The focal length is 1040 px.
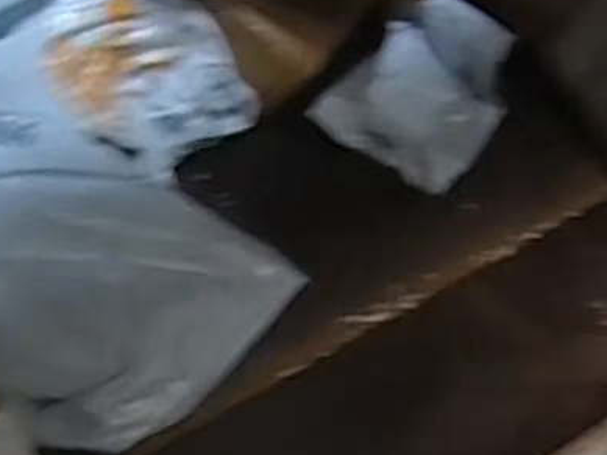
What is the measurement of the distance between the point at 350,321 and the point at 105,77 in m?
0.24

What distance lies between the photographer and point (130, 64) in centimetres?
72.2

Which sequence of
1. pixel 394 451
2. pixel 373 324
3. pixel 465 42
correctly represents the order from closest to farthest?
pixel 394 451, pixel 373 324, pixel 465 42

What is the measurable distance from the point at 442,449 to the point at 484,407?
38 millimetres

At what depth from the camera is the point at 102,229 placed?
657 millimetres

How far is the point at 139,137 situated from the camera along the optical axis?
0.76 metres

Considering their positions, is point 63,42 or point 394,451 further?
point 63,42

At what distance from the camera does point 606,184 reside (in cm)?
79.7

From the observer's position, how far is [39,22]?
69.3 cm

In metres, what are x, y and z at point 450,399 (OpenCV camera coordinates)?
(0.085, 0.099, 0.601)

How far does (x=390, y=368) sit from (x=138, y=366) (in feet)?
0.51

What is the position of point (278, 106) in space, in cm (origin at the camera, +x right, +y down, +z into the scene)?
(-1.8, -8.9, 76.2)

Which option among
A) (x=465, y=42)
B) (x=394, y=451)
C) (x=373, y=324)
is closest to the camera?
(x=394, y=451)

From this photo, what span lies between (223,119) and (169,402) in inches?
8.83

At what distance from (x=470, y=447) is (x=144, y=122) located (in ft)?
1.10

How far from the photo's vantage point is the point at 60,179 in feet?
2.15

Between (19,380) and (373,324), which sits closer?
(19,380)

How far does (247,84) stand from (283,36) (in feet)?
0.15

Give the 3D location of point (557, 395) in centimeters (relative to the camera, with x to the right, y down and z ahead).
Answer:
(14.7, 9.7, 59.6)

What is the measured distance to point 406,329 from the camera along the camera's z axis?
69.3 centimetres

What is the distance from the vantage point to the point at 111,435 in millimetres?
629

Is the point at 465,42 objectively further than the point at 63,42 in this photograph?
Yes

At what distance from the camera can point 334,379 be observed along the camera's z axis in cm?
67.0
